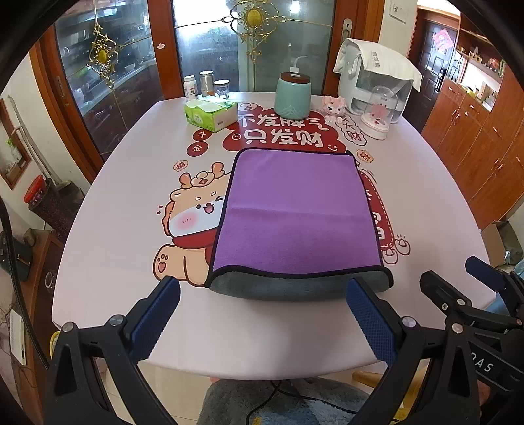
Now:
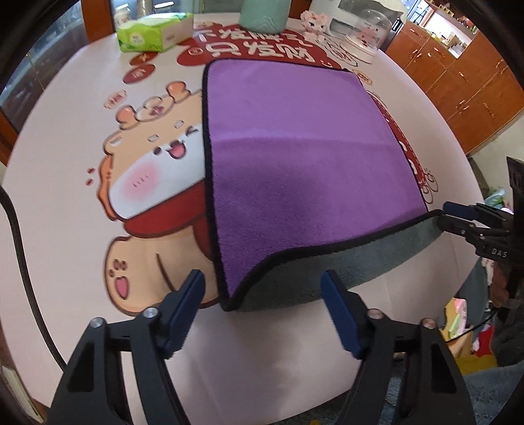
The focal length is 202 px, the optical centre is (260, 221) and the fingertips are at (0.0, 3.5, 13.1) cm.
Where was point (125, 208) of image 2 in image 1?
[175, 231]
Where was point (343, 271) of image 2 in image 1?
[275, 289]
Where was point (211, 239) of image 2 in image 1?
[211, 256]
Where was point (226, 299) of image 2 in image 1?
[208, 284]
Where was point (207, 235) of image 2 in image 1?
[210, 254]
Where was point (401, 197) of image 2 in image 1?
[351, 255]
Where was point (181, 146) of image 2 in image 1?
[211, 206]
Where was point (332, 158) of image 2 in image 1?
[297, 225]
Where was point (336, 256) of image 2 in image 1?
[272, 279]
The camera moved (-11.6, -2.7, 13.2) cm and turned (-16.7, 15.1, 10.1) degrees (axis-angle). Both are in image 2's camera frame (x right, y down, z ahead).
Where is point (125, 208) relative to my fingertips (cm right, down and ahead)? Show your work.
Same point in image 1: (175, 231)
Lens distortion: too large to triangulate
Depth ≈ 15.4 cm
Right of the camera ≈ -12.3 cm
Down from the camera ≈ -1.2 cm
Offset = (right, down, depth) - fingertips = (-12.3, -1.2, 15.4) - (0.0, 3.5, 13.1) = (-12.3, -4.7, 2.3) cm
Between the fingers? no
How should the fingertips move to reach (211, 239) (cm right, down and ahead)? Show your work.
Same point in image 1: (211, 256)
Lens distortion: small
Without the rotation = (211, 256) rotated by (16.7, -15.1, -10.1) degrees = (153, 211)
Disparity in x = 153 - 211 = -58 px
Pixels from centre = 153 - 260 = -107 px
Depth = (focal length × move right - pixels from centre × move ahead) / disparity = (202 × (-11.6) - (-107) × 13.2) / (-58) = (-2343.2 - (-1412.4)) / (-58) = -930.8 / (-58) = 16.0 cm
Right of the camera = (x - centre x) × depth / focal length = (211 - 260) × 16.0 / 202 = -3.9 cm
Down from the camera = (y - centre y) × depth / focal length = (239 - 221) × 16.0 / 202 = 1.4 cm
Offset = (right, down, depth) - fingertips = (-3.9, 1.4, 16.0) - (0.0, 3.5, 13.1) = (-3.9, -2.1, 2.9) cm
Between the fingers? no
